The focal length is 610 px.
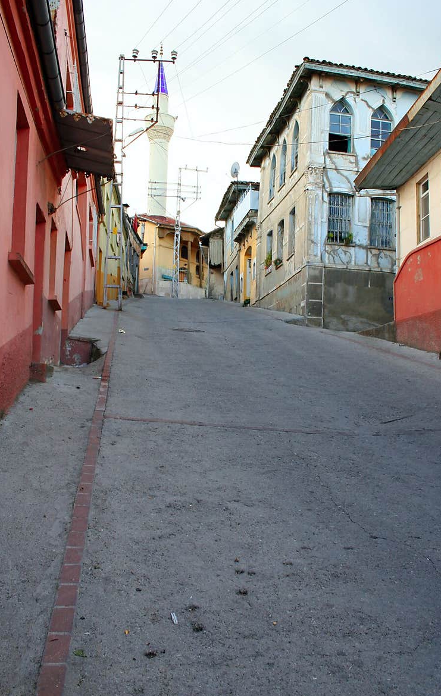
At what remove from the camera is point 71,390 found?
745 cm

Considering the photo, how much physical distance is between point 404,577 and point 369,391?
204 inches

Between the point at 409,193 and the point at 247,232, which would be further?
the point at 247,232

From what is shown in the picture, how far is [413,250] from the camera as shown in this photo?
12274 mm

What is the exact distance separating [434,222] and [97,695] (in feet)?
42.2

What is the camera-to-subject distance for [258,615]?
10.1 ft

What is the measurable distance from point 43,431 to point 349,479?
2828 millimetres

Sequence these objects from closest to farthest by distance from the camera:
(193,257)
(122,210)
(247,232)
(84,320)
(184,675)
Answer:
(184,675) → (84,320) → (122,210) → (247,232) → (193,257)

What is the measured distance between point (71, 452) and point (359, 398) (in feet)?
13.8

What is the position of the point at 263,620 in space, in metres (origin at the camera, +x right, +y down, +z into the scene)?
(0.22, 1.38, 3.04)

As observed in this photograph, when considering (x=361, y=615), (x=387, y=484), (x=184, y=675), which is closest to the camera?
(x=184, y=675)

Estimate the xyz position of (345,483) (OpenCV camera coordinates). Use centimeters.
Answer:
(103, 112, 497)

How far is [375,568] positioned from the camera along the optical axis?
3.57 meters

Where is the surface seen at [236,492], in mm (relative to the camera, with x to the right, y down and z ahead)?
(124, 1117, 4659)

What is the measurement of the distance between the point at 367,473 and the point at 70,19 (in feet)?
36.0

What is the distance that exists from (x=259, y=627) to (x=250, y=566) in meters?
0.60

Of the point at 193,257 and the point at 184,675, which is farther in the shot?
the point at 193,257

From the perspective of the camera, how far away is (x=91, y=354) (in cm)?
1082

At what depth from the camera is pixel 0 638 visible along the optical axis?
9.07 feet

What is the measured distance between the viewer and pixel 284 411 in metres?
7.28

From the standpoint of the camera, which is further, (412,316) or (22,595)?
(412,316)

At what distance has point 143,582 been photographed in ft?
10.8

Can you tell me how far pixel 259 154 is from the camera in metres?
26.5
